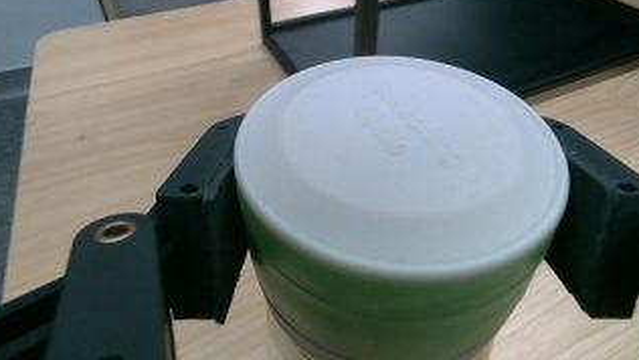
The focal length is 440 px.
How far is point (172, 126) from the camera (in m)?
0.37
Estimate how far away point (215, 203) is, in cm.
7.0
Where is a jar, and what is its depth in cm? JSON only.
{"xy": [399, 209], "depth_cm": 6.8}
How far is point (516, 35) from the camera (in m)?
0.47
